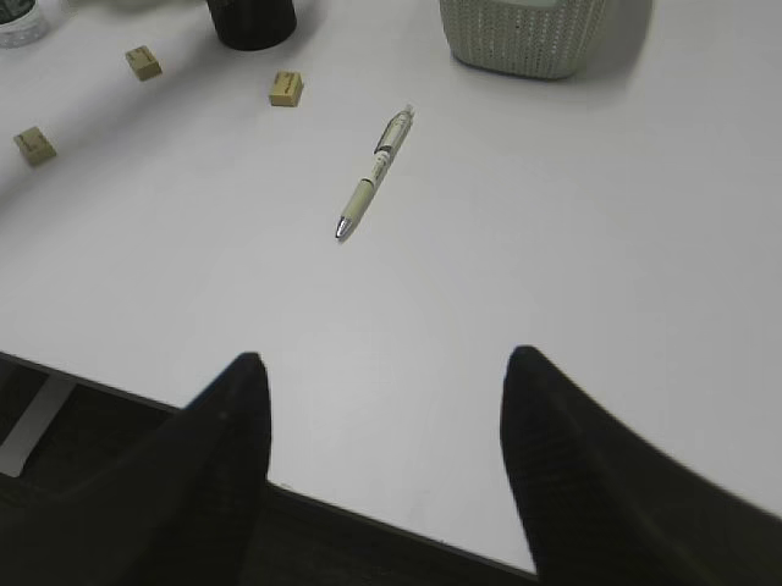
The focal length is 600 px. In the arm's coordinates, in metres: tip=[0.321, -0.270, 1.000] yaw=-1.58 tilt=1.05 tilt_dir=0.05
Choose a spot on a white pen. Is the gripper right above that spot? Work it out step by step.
White pen: pixel (397, 128)
Going straight down, the gripper lands at: (428, 574)
Offset right in the picture ≈ -0.006 m
Offset up in the picture ≈ 0.319 m
Picture right, in the arm's axes = (cos(yaw), sin(yaw)) = (cos(-1.58), sin(-1.58)) = (-0.009, -1.000)
Picture up, in the arm's axes = (-sin(yaw), cos(yaw)) = (1.000, -0.009)
Move = offset right * picture right + offset up * picture up = -0.006 * (-0.009, -1.000) + 0.319 * (1.000, -0.009) = (0.319, 0.003) m
Target = tip + move = (0.321, -0.270) + (0.319, 0.003) = (0.640, -0.267) m
Distance to move = sqrt(0.319^2 + 0.003^2) = 0.319 m
Lined up (within 0.02 m)? 0.319 >= 0.02, so no
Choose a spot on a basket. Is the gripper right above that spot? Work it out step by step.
Basket: pixel (544, 39)
Going straight down, the gripper lands at: (428, 574)
Offset right in the picture ≈ 0.112 m
Offset up in the picture ≈ 0.361 m
Picture right, in the arm's axes = (cos(yaw), sin(yaw)) = (cos(-1.58), sin(-1.58)) = (-0.009, -1.000)
Picture up, in the arm's axes = (-sin(yaw), cos(yaw)) = (1.000, -0.009)
Move = offset right * picture right + offset up * picture up = 0.112 * (-0.009, -1.000) + 0.361 * (1.000, -0.009) = (0.360, -0.115) m
Target = tip + move = (0.321, -0.270) + (0.360, -0.115) = (0.681, -0.385) m
Distance to move = sqrt(0.360^2 + (-0.115)^2) = 0.378 m
Lined up (within 0.02 m)? 0.378 >= 0.02, so no
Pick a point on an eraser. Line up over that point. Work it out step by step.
Eraser: pixel (286, 92)
Going straight down, the gripper lands at: (428, 574)
Offset right in the picture ≈ -0.097 m
Offset up in the picture ≈ 0.364 m
Picture right, in the arm's axes = (cos(yaw), sin(yaw)) = (cos(-1.58), sin(-1.58)) = (-0.009, -1.000)
Picture up, in the arm's axes = (-sin(yaw), cos(yaw)) = (1.000, -0.009)
Move = offset right * picture right + offset up * picture up = -0.097 * (-0.009, -1.000) + 0.364 * (1.000, -0.009) = (0.365, 0.094) m
Target = tip + move = (0.321, -0.270) + (0.365, 0.094) = (0.686, -0.176) m
Distance to move = sqrt(0.365^2 + 0.094^2) = 0.377 m
Lined up before moving (within 0.02 m)? 0.377 >= 0.02, so no
